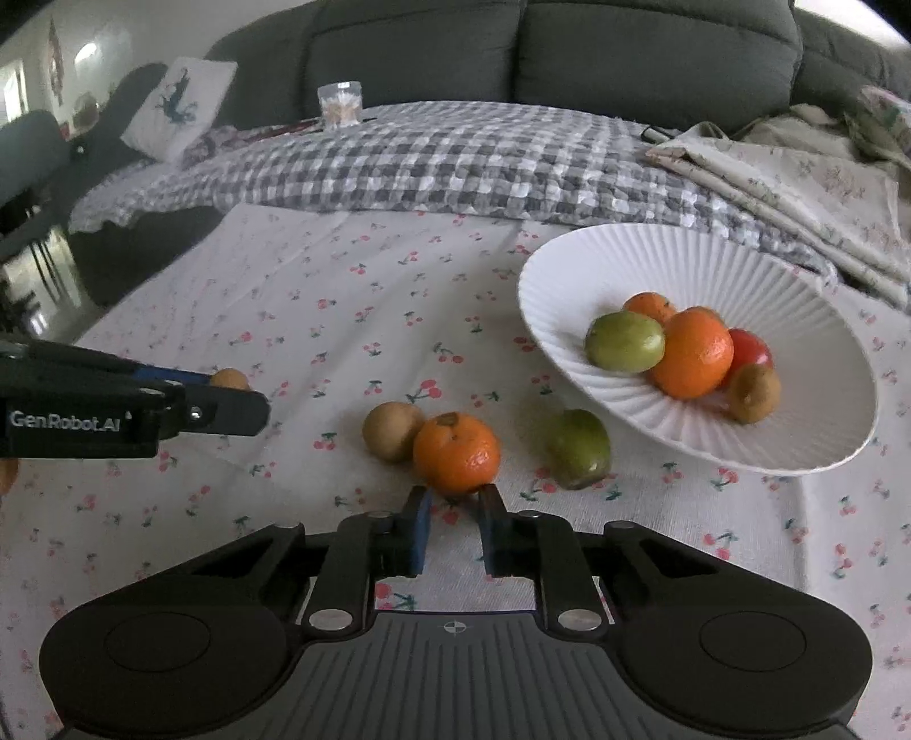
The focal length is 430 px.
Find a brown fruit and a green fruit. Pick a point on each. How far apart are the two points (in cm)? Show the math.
Brown fruit: at (392, 430), depth ~ 17.9 cm
Green fruit: at (578, 449), depth ~ 16.6 cm
Difference in the image plane ~ 7.7 cm
Depth difference = 17.9 - 16.6 = 1.3 cm
Total distance = sqrt(difference in the image plane**2 + depth difference**2) = sqrt(7.7**2 + 1.3**2) = 7.8 cm
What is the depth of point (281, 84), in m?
0.888
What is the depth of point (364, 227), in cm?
39.2
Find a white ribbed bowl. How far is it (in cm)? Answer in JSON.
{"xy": [797, 421], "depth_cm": 16.0}
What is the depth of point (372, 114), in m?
0.711
